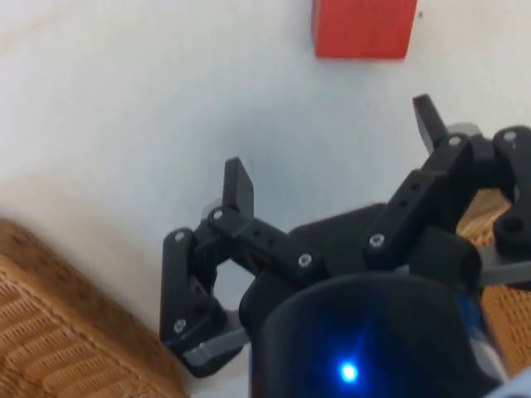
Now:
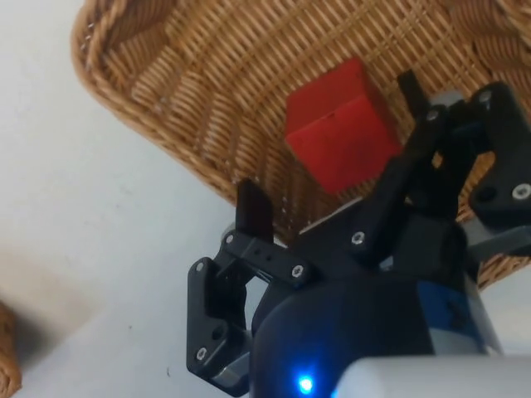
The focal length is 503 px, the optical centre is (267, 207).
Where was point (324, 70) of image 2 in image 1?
out of view
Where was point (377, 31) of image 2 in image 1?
out of view
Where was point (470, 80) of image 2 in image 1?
out of view
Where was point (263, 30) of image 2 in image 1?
out of view
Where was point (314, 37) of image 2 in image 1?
out of view
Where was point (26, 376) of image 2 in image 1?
out of view
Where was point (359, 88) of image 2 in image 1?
out of view
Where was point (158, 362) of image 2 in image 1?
out of view
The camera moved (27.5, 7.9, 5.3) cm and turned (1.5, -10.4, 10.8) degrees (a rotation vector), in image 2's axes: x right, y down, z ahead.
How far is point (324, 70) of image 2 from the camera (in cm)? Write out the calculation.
In image 1: out of view, so can't triangulate
Depth by eye ≈ 30.6 cm
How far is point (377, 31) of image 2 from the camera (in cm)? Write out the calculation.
In image 1: out of view, so can't triangulate
Depth by eye ≈ 29.2 cm
